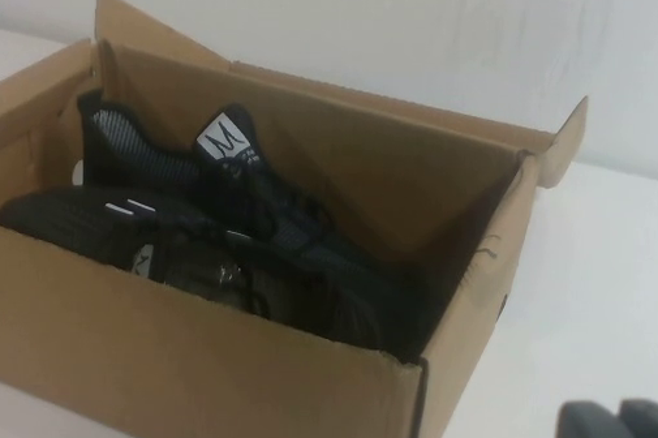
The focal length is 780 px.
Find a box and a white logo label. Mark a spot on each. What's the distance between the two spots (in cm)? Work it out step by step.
Box: pixel (330, 425), depth ≈ 35.7 cm
White logo label: pixel (223, 141), depth ≈ 48.3 cm
Difference in the image plane ≈ 16.9 cm
Depth difference = 48.3 − 35.7 = 12.6 cm
Distance = √(difference in the image plane² + depth difference²) = √(16.9² + 12.6²) = 21.1 cm
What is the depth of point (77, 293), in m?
0.382
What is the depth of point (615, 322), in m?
0.535
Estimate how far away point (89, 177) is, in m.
0.519
